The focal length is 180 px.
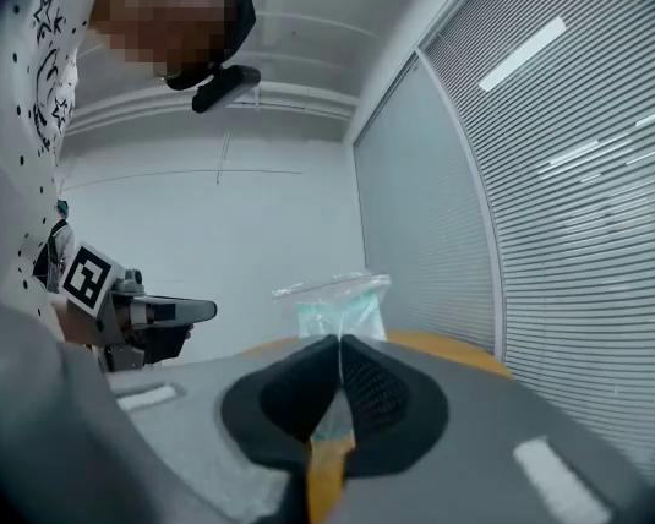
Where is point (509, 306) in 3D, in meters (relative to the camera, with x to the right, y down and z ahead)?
(0.685, 0.187, 0.514)

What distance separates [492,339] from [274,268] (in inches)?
65.06

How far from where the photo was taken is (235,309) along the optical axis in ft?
5.273

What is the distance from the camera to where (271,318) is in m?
1.659

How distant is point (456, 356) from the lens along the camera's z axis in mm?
561

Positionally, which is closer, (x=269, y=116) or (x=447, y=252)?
(x=447, y=252)

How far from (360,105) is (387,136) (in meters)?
0.724

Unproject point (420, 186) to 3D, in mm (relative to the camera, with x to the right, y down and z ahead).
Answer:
(540, -435, 946)

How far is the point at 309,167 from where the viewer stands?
6.271 ft

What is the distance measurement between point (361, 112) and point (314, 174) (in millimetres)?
835

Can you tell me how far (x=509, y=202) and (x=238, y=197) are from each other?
2050 mm

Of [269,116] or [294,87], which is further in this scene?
[269,116]

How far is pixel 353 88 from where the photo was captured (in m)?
1.624

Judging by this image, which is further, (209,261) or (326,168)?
(326,168)

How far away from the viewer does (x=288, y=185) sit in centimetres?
183.6

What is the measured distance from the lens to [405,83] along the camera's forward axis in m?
0.888

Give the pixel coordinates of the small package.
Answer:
[331,303]

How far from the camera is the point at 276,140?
6.142 feet
